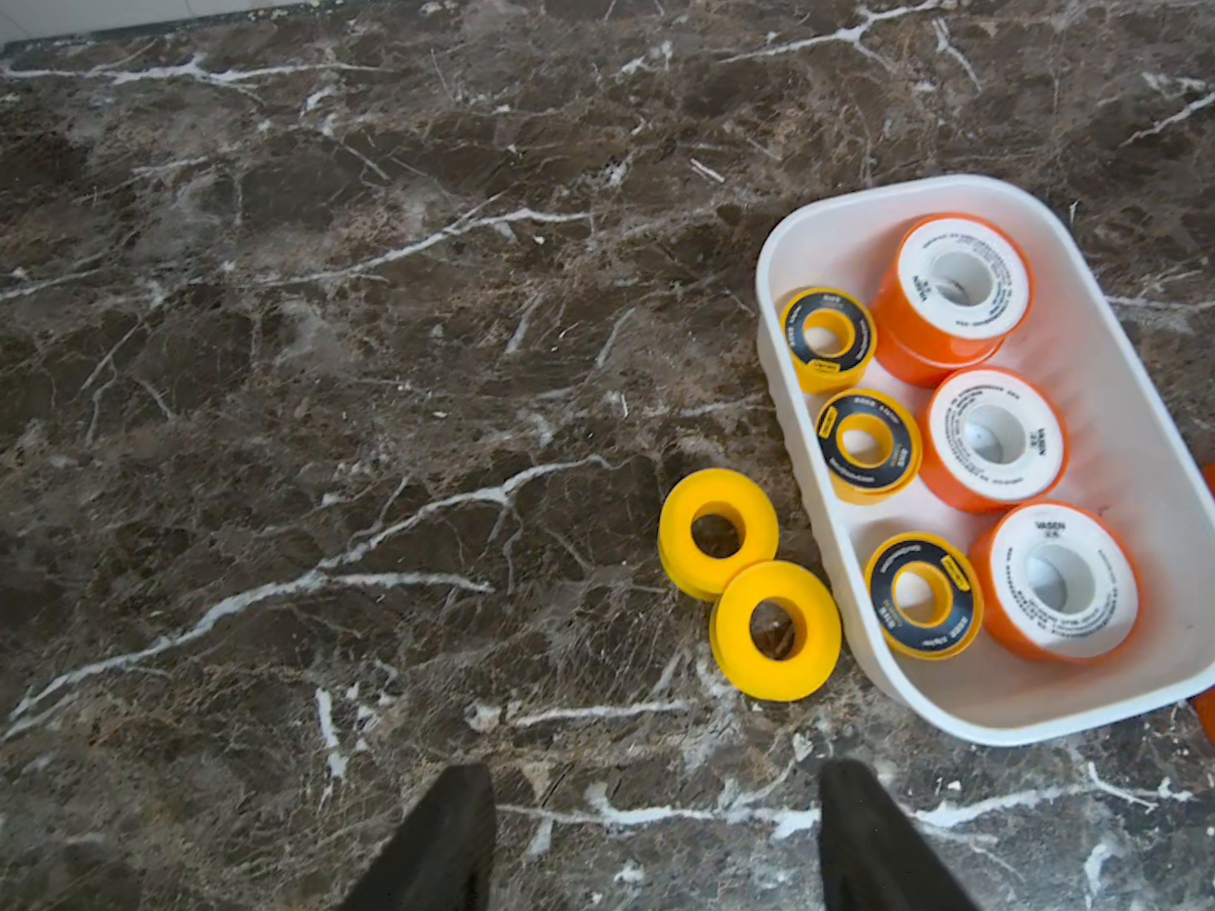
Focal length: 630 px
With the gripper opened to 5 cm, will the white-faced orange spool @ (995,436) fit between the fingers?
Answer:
No
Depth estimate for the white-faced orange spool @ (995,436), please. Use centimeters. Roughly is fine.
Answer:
33
